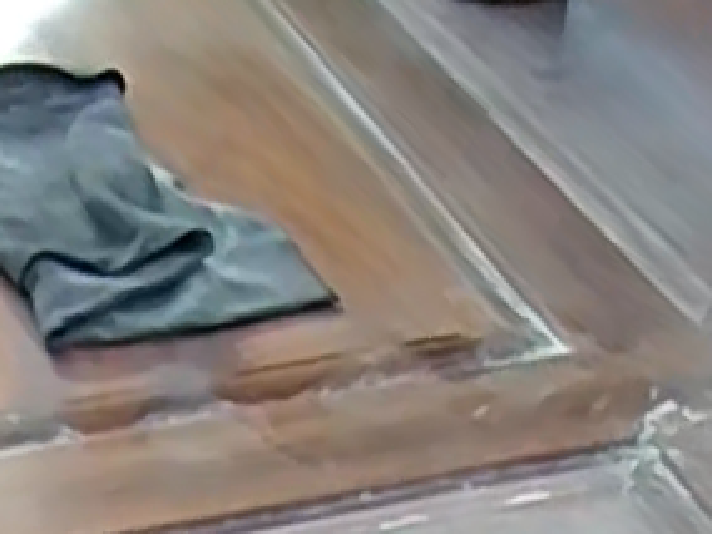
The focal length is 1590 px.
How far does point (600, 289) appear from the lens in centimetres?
70.5

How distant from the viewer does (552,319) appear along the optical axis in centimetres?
68.7

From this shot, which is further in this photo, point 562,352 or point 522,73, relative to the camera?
point 522,73

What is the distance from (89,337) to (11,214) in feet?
0.32

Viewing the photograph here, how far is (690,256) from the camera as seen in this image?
73.5 centimetres

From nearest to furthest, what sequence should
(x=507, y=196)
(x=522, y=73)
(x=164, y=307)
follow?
(x=164, y=307)
(x=507, y=196)
(x=522, y=73)

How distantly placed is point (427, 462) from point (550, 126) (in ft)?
0.92

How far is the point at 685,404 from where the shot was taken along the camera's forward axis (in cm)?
64.3

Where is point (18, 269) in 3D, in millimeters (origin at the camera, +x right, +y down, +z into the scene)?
(-143, 1, 669)

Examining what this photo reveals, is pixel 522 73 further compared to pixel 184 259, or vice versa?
pixel 522 73

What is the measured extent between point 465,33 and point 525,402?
341 mm

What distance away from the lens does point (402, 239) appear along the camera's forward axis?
0.73 meters

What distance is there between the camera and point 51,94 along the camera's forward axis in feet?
2.61

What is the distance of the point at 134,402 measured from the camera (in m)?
0.62

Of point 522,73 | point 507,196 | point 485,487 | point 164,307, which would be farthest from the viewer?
point 522,73

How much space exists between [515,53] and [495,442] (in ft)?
1.16

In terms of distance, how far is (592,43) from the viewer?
93.7 centimetres

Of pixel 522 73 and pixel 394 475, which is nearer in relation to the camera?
pixel 394 475

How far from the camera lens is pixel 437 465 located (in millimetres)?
603

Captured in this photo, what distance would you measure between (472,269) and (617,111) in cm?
19.6

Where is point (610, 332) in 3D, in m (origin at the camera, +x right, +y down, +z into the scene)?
(0.106, 0.028, 0.679)

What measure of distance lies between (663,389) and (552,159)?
7.33 inches

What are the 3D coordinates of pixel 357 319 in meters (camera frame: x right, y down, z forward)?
(0.000, 0.022, 0.673)
